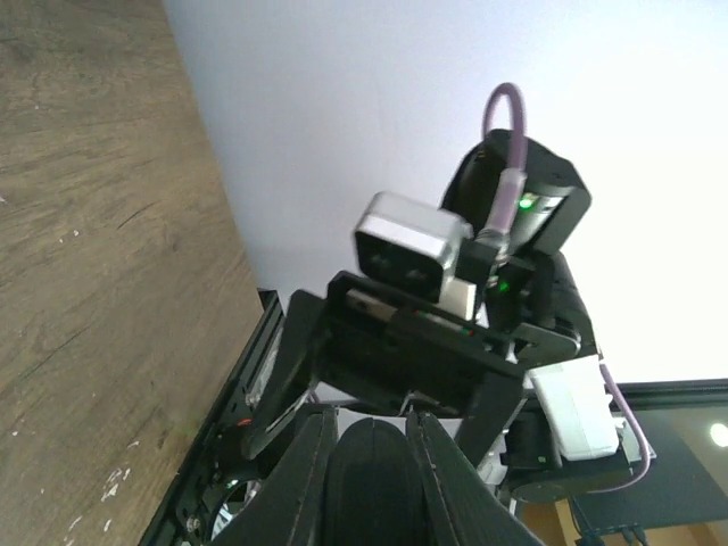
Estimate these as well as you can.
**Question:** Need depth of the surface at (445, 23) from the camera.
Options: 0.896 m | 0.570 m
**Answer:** 0.570 m

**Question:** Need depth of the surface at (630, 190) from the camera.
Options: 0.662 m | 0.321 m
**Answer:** 0.662 m

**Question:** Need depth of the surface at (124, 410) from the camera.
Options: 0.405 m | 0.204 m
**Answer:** 0.405 m

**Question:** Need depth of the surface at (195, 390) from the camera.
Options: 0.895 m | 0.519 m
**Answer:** 0.519 m

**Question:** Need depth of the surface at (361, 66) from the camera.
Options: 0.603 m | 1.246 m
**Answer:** 0.603 m

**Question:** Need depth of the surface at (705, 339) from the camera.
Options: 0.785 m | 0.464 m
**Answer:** 0.785 m

